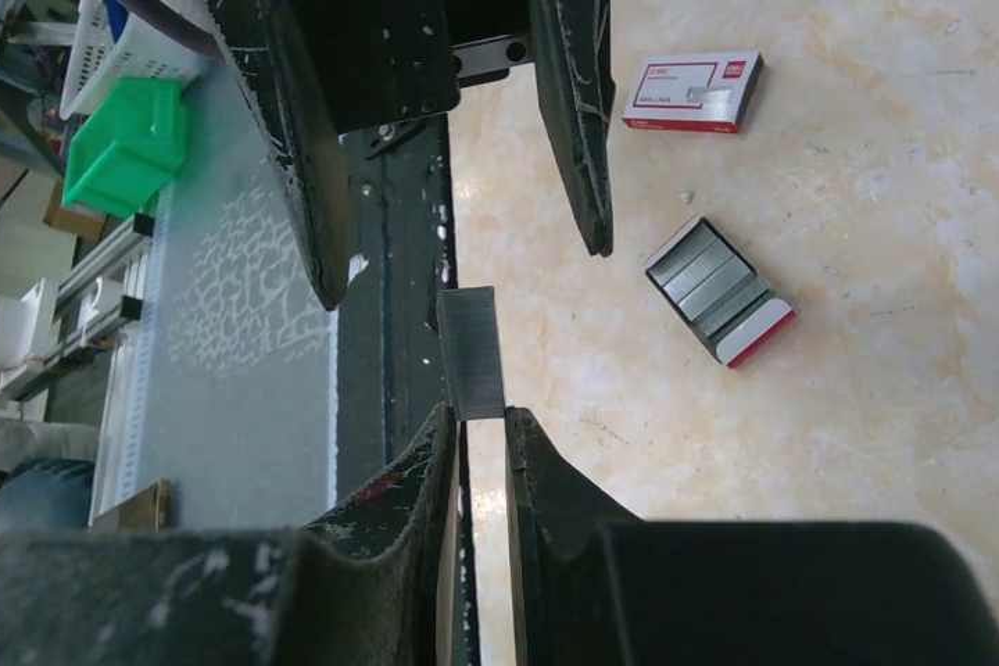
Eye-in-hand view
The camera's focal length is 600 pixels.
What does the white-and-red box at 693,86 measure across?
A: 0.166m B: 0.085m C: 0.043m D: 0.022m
C

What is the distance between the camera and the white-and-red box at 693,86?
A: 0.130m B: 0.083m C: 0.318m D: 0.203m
C

